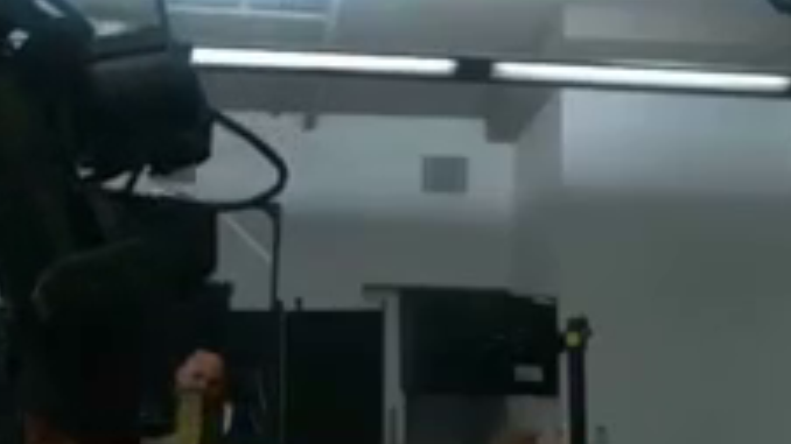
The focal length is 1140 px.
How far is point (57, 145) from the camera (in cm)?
55.3
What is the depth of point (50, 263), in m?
0.47
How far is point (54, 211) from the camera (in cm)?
53.9
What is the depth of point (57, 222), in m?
0.54
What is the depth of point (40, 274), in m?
0.47
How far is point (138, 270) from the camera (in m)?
0.48
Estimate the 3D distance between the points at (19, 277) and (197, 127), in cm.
13.1
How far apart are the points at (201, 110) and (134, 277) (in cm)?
15.4
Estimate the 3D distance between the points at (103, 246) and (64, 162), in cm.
9.6
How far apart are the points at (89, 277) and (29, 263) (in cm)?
7.5
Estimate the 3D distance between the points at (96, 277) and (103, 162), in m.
0.14
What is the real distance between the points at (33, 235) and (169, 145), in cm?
10.0
